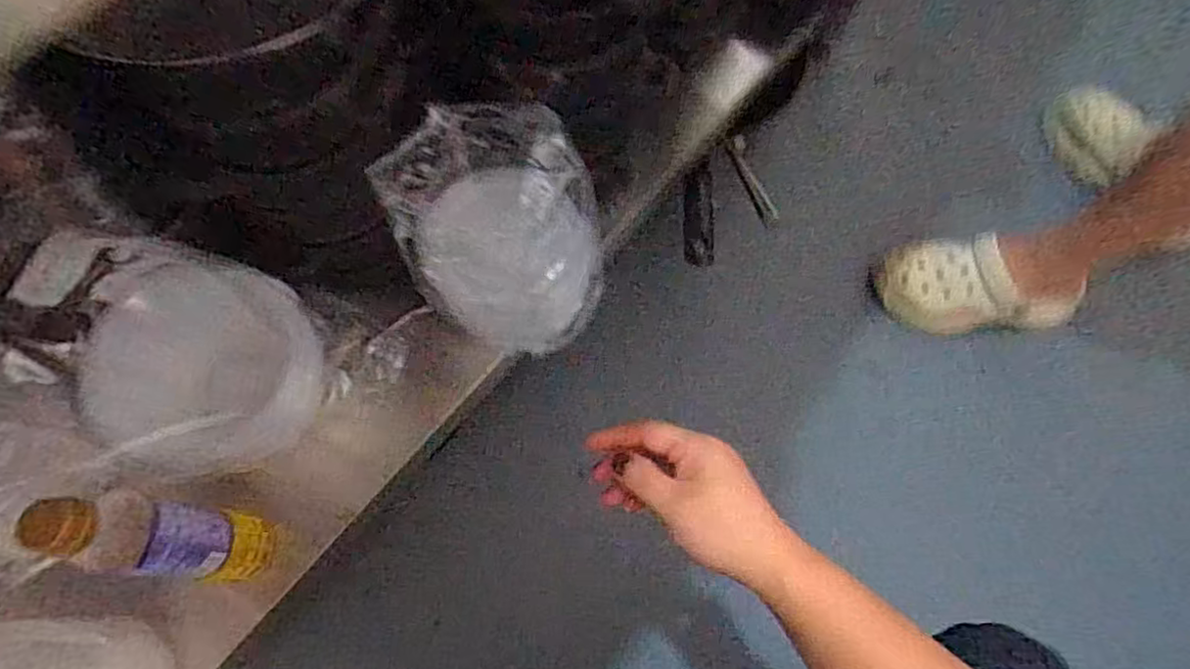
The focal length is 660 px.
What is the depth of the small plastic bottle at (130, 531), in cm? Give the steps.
Opposite edges: (16, 523), (278, 546)
Real span ≈ 19.1 cm
Span in the image = √((278 - 16)² + (546 - 523)²) = 263 px
Distance from the camera = focal length × real span / span in the image = 660 × 19.1 / 263 = 47.9 cm
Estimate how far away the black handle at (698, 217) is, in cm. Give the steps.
Opposite edges: (700, 159), (699, 267)
Real span ≈ 12.6 cm
Span in the image = √((700 - 699)² + (267 - 159)²) = 108 px
Distance from the camera = focal length × real span / span in the image = 660 × 12.6 / 108 = 77.0 cm
